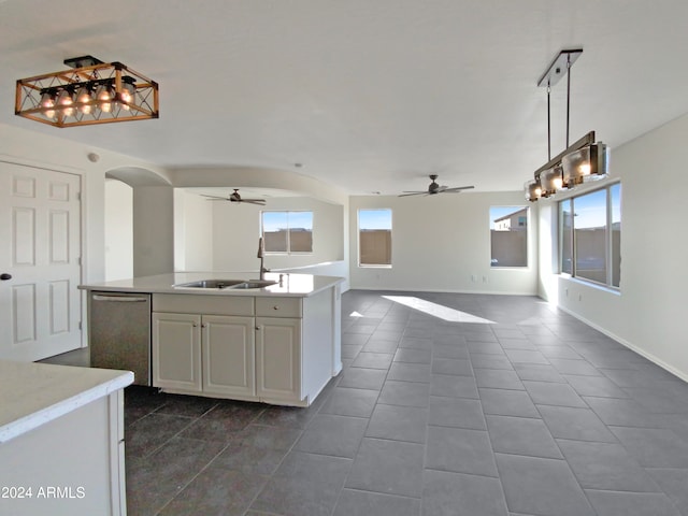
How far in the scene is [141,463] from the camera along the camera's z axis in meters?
2.01

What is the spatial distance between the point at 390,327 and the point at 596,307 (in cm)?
284

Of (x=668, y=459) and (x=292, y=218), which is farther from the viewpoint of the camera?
(x=292, y=218)

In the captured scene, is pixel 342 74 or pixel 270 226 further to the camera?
pixel 270 226

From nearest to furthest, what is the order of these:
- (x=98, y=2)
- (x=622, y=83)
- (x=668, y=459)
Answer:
(x=98, y=2) < (x=668, y=459) < (x=622, y=83)

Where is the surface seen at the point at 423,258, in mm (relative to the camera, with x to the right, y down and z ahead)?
(1869, 13, 8734)

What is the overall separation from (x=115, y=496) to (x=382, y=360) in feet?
9.68

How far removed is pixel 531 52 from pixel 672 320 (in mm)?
2917

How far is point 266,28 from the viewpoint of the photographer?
1.94 metres

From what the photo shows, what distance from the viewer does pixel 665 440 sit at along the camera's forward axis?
2.24 m

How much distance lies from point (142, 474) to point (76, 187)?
3.51 m

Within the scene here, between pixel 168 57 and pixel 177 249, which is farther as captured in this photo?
pixel 177 249

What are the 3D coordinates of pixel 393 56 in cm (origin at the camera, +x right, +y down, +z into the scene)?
(30, -121, 222)

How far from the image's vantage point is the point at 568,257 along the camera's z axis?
6703mm

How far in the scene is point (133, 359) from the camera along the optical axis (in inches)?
115

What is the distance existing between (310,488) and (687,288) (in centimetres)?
353

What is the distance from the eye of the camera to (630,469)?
196 centimetres

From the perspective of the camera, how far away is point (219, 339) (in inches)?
108

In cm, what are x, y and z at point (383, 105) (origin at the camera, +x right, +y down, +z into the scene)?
(32, -125, 304)

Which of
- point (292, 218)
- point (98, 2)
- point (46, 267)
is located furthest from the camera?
point (292, 218)

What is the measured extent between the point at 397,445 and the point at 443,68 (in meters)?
2.37

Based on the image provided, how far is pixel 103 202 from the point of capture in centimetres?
447

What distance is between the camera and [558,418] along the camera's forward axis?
252 centimetres
